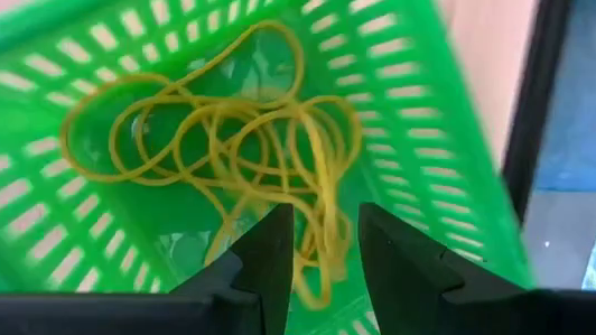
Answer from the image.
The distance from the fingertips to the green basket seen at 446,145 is 4.0 cm.
